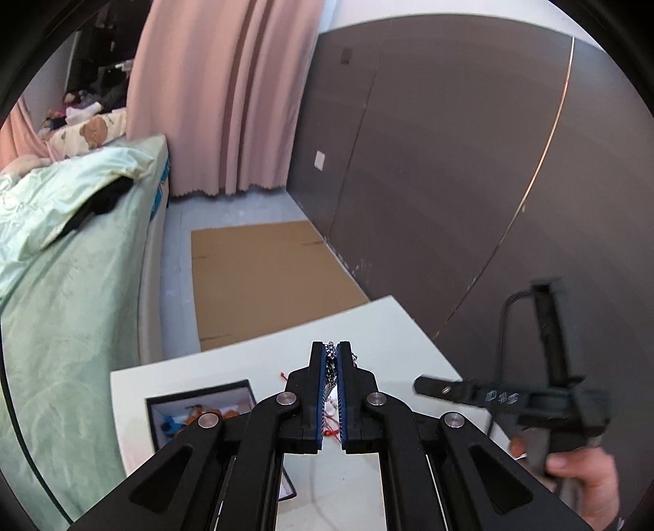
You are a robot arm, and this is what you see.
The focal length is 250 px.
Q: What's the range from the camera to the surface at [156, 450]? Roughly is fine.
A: I'd say 14 cm.
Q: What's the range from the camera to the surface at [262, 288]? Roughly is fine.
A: I'd say 98 cm.
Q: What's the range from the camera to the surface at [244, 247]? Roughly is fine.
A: I'd say 114 cm.
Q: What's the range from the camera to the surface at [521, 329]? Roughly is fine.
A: I'd say 50 cm.
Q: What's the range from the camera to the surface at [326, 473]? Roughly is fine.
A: I'd say 20 cm.
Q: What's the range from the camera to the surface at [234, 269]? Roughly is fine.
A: I'd say 102 cm.
